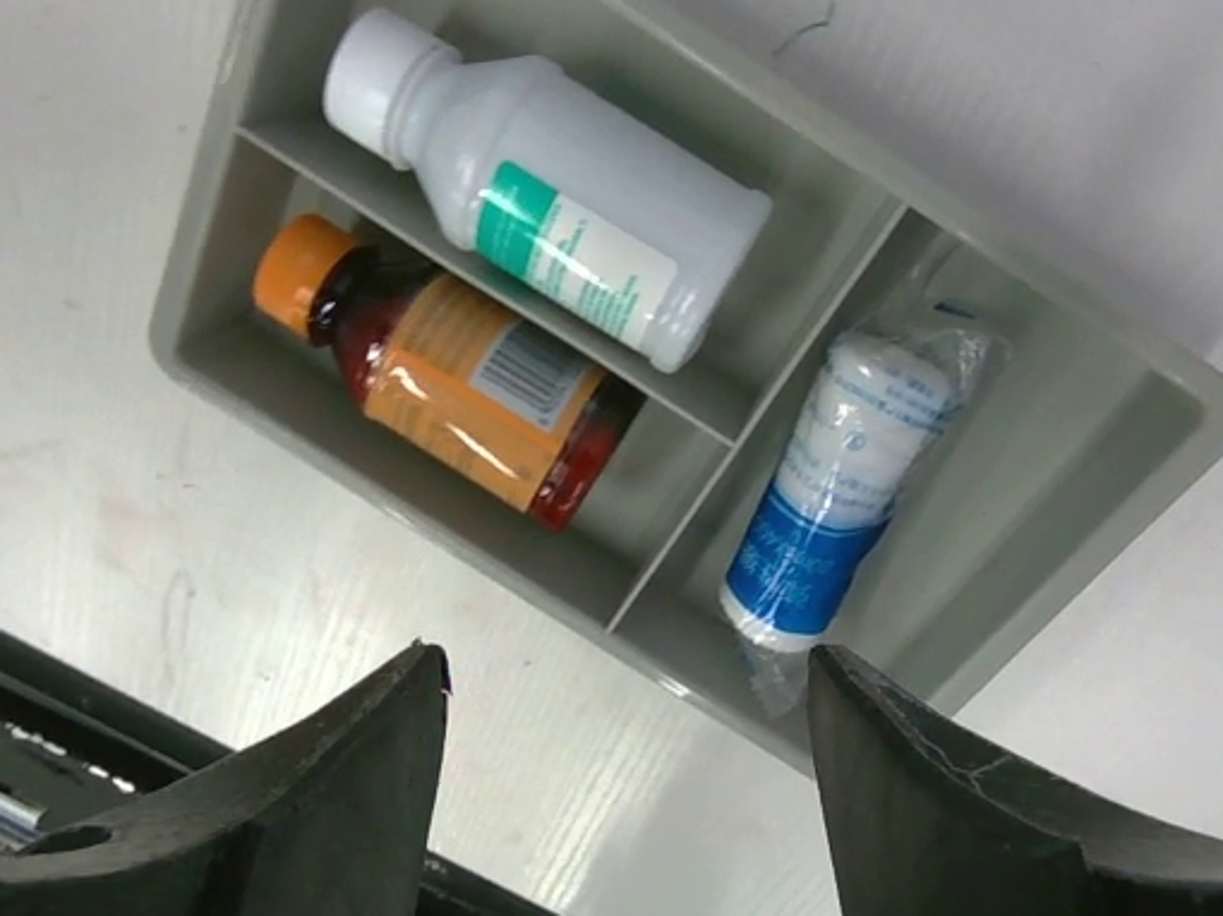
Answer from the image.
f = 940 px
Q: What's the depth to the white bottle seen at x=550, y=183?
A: 7.7in or so.
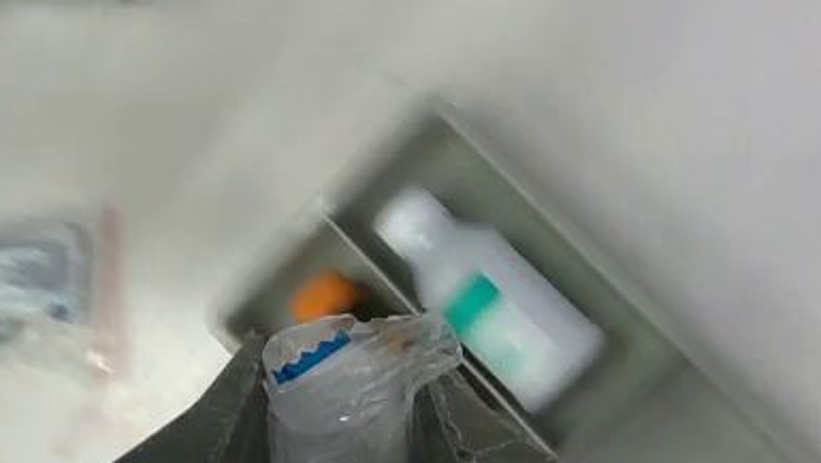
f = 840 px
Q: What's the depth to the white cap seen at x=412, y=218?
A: 13.7in or so.
